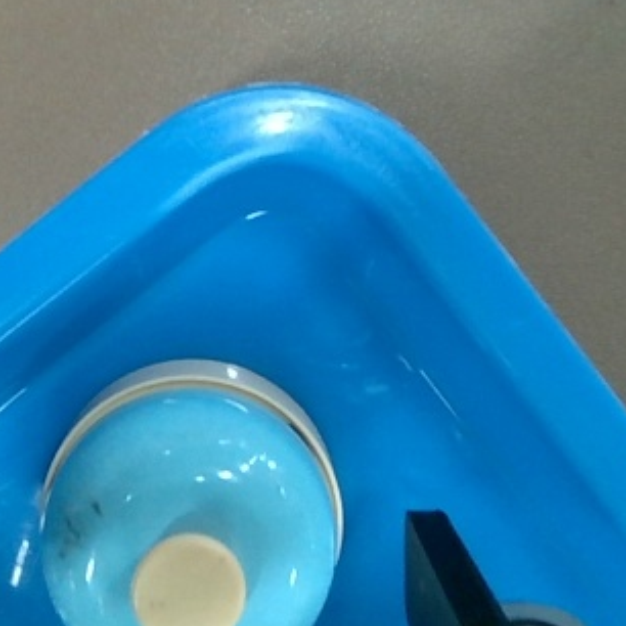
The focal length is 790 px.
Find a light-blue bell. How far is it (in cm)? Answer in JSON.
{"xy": [189, 555], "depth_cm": 13.5}
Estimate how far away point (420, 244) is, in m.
0.145
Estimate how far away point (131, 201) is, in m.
0.143
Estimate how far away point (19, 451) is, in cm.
17.8
